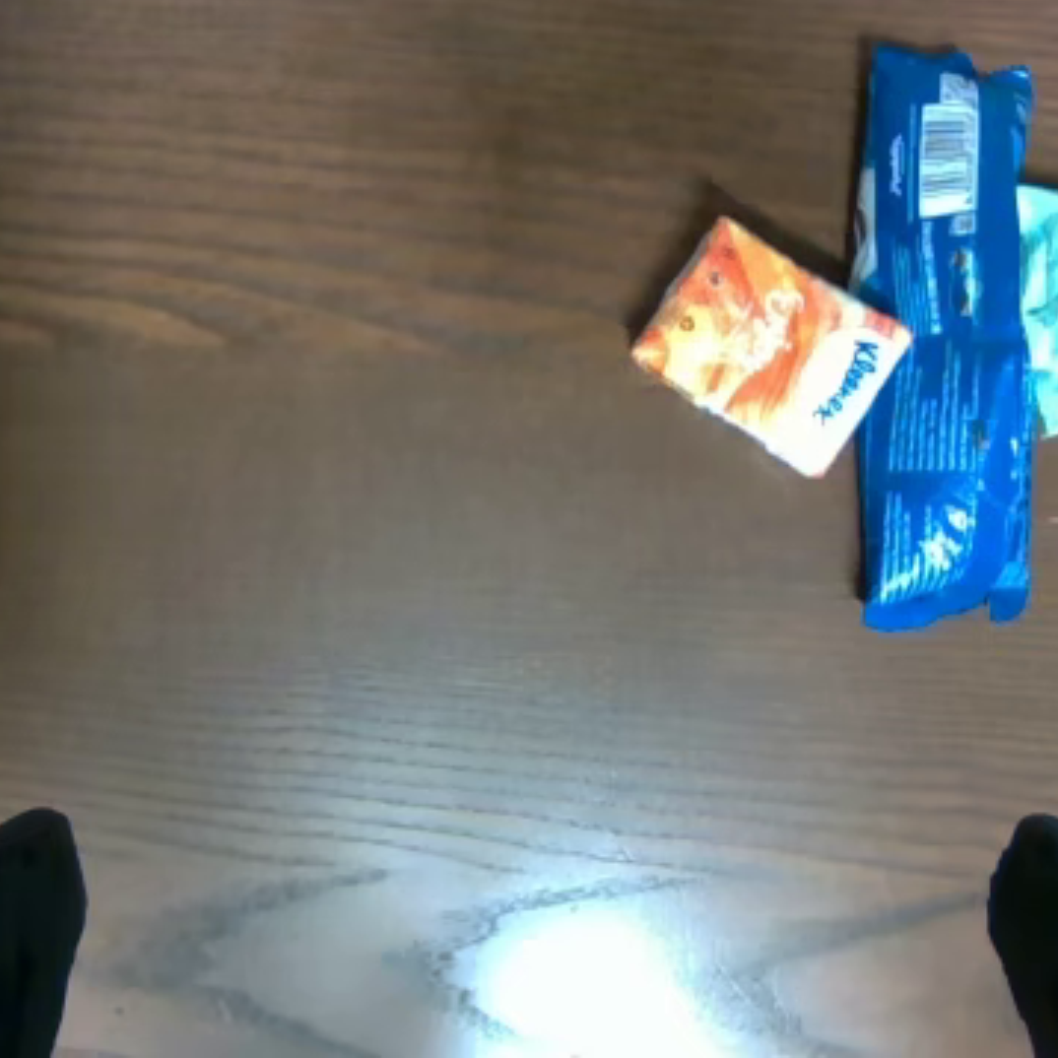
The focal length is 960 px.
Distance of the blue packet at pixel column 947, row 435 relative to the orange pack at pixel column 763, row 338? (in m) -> 0.064
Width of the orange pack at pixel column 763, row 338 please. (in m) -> 0.050
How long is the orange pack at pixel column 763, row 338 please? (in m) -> 0.071
